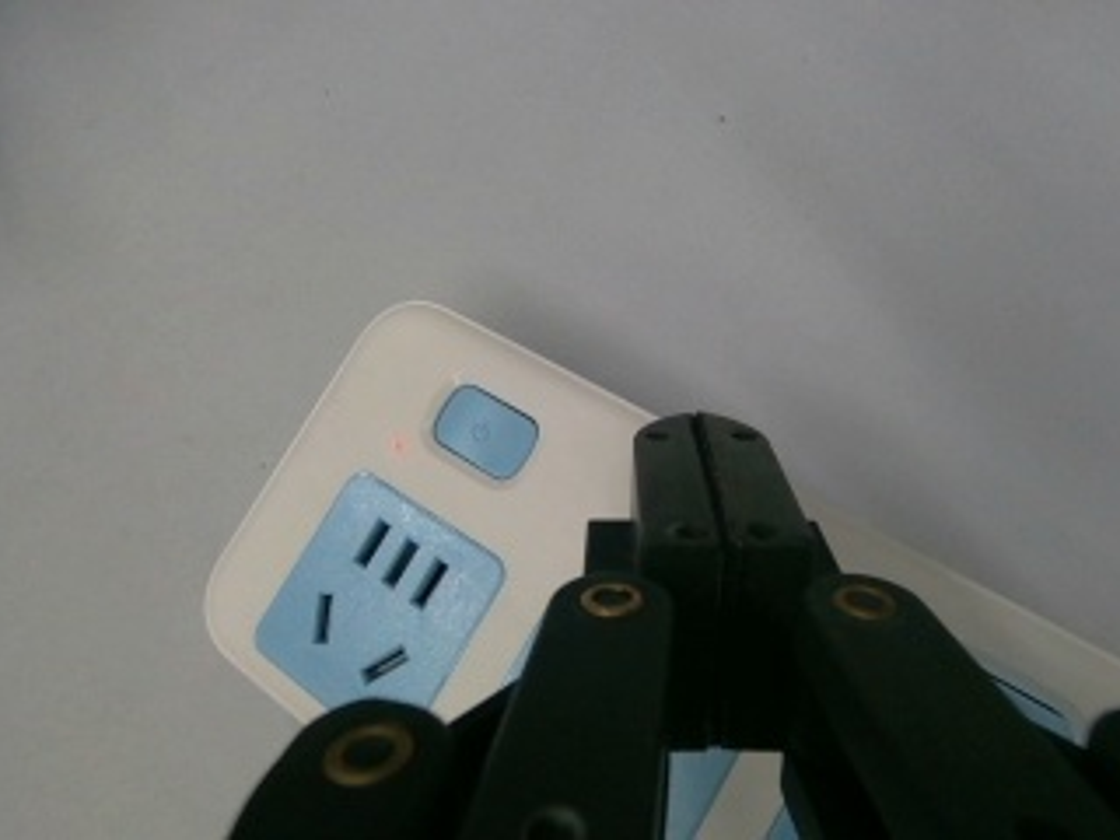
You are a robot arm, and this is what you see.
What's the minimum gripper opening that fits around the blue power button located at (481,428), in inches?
0.5 inches
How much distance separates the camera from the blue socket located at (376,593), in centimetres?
12.2 centimetres
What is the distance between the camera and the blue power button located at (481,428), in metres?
0.126 metres
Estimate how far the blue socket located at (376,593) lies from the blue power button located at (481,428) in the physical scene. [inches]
1.2 inches
